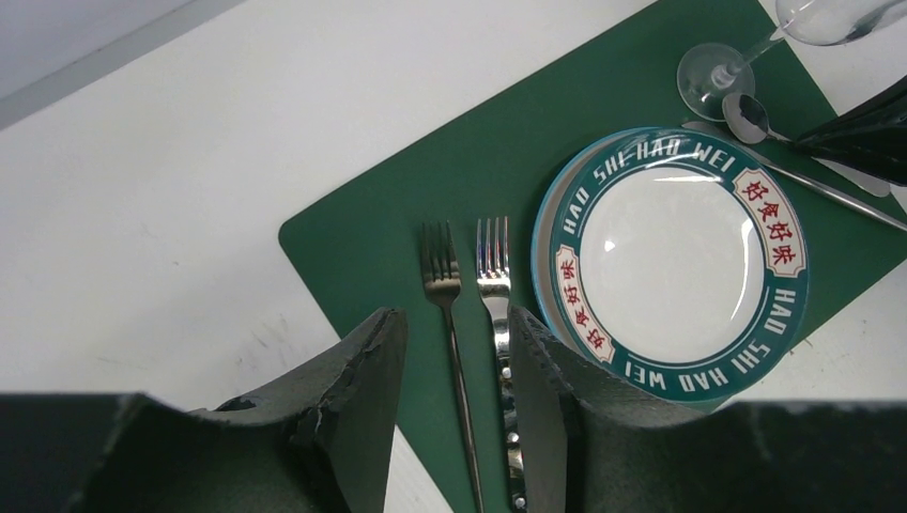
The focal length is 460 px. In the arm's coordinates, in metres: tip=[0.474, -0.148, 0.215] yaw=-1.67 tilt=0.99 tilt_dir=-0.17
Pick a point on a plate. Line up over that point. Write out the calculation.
Plate: at (672, 267)
Going straight down, the gripper lands at: (421, 340)
Gap right in the picture ≈ 0.190 m
Gap up in the picture ≈ 0.056 m
Picture right, in the arm's axes = (cos(yaw), sin(yaw)) = (cos(-1.67), sin(-1.67)) = (-0.099, -0.995)
Picture up, in the arm's axes = (-sin(yaw), cos(yaw)) = (0.995, -0.099)
Move = gap right * picture right + gap up * picture up = 0.190 * (-0.099, -0.995) + 0.056 * (0.995, -0.099) = (0.037, -0.195) m
Goal = tip + move = (0.474, -0.148) + (0.037, -0.195) = (0.511, -0.343) m
Length of the move = sqrt(0.037^2 + (-0.195)^2) = 0.198 m
Lined up before the move (within 0.02 m)? 0.198 >= 0.02, so no
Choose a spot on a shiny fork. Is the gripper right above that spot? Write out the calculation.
Shiny fork: at (492, 251)
Going straight down, the gripper lands at: (421, 340)
Gap right in the picture ≈ 0.053 m
Gap up in the picture ≈ 0.067 m
Picture right, in the arm's axes = (cos(yaw), sin(yaw)) = (cos(-1.67), sin(-1.67)) = (-0.099, -0.995)
Picture up, in the arm's axes = (-sin(yaw), cos(yaw)) = (0.995, -0.099)
Move = gap right * picture right + gap up * picture up = 0.053 * (-0.099, -0.995) + 0.067 * (0.995, -0.099) = (0.061, -0.059) m
Goal = tip + move = (0.474, -0.148) + (0.061, -0.059) = (0.535, -0.207) m
Length of the move = sqrt(0.061^2 + (-0.059)^2) = 0.085 m
Lined up (within 0.02 m)? 0.085 >= 0.02, so no
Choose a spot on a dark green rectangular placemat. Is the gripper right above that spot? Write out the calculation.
Dark green rectangular placemat: at (474, 173)
Going straight down, the gripper lands at: (421, 340)
Gap right in the picture ≈ 0.039 m
Gap up in the picture ≈ 0.127 m
Picture right, in the arm's axes = (cos(yaw), sin(yaw)) = (cos(-1.67), sin(-1.67)) = (-0.099, -0.995)
Picture up, in the arm's axes = (-sin(yaw), cos(yaw)) = (0.995, -0.099)
Move = gap right * picture right + gap up * picture up = 0.039 * (-0.099, -0.995) + 0.127 * (0.995, -0.099) = (0.123, -0.051) m
Goal = tip + move = (0.474, -0.148) + (0.123, -0.051) = (0.597, -0.199) m
Length of the move = sqrt(0.123^2 + (-0.051)^2) = 0.133 m
Lined up (within 0.02 m)? 0.133 >= 0.02, so no
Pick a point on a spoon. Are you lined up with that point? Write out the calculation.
Spoon: at (741, 107)
Going straight down, the gripper lands at: (421, 340)
Gap right in the picture ≈ 0.263 m
Gap up in the picture ≈ 0.195 m
Picture right, in the arm's axes = (cos(yaw), sin(yaw)) = (cos(-1.67), sin(-1.67)) = (-0.099, -0.995)
Picture up, in the arm's axes = (-sin(yaw), cos(yaw)) = (0.995, -0.099)
Move = gap right * picture right + gap up * picture up = 0.263 * (-0.099, -0.995) + 0.195 * (0.995, -0.099) = (0.168, -0.281) m
Goal = tip + move = (0.474, -0.148) + (0.168, -0.281) = (0.642, -0.429) m
Length of the move = sqrt(0.168^2 + (-0.281)^2) = 0.327 m
Lined up (within 0.02 m)? 0.327 >= 0.02, so no
